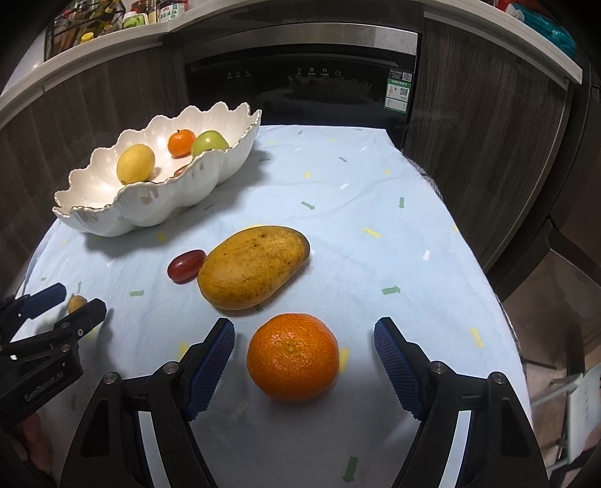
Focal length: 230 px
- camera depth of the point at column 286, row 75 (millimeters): 376
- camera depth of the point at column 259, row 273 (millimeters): 129
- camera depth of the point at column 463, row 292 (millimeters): 140
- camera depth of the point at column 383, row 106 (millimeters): 353
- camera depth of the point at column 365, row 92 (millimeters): 347
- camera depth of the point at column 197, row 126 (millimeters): 298
